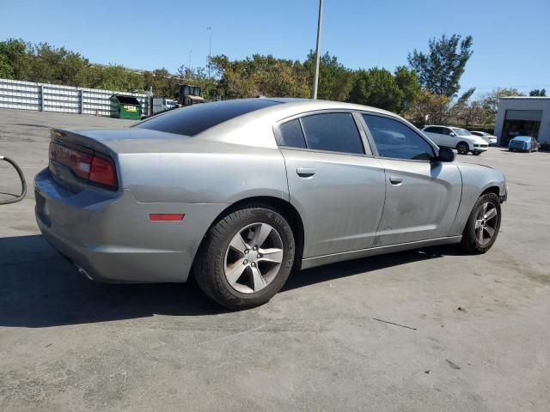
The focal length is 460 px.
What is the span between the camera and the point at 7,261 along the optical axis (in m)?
3.96

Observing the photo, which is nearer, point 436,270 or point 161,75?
point 436,270

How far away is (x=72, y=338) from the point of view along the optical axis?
9.23ft

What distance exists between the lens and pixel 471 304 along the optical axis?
3.85 metres

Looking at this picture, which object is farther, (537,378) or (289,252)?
(289,252)

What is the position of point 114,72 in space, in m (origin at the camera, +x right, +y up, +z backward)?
(-18.40, 15.34, -53.34)

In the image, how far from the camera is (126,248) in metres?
2.84

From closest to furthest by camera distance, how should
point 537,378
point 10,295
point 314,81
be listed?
point 537,378 → point 10,295 → point 314,81

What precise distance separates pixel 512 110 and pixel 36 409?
56.7 meters

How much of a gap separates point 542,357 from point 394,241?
1531 millimetres

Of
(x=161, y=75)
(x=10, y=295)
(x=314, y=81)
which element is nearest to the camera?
(x=10, y=295)

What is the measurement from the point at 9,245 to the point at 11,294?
1228 mm

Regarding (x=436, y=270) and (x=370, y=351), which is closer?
(x=370, y=351)

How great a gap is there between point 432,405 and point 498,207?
3.58 meters

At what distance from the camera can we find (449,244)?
5285mm

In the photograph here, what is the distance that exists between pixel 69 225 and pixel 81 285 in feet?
2.81

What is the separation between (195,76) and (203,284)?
64.9 m

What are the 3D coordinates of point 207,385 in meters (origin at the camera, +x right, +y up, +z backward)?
(-0.36, -0.95, -2.45)

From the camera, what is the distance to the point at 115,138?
10.1 ft

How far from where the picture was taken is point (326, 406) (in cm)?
235

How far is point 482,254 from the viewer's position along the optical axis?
5367 mm

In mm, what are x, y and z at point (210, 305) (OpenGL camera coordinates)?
(-472, -732, -3424)

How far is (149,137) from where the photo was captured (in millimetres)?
3238
